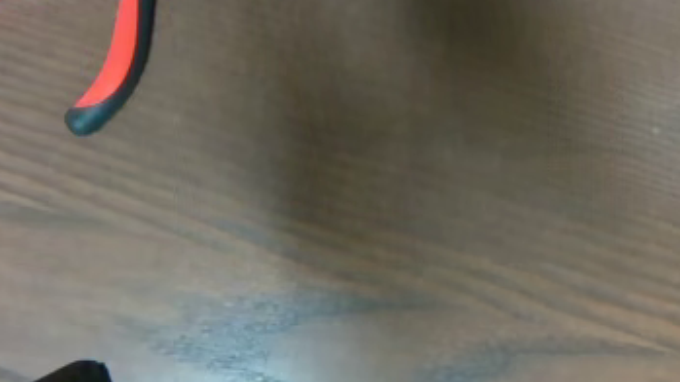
**Question:** I'd like the distance from the camera to point column 378, row 266.
**Answer:** 0.270 meters

**Question:** Is it more than 0.4 meters from the camera to point column 355, row 10? Reply YES or NO.
**Answer:** NO

**Question:** In the actual world, point column 355, row 10 is how far from point column 628, row 281?
**Answer:** 0.172 meters

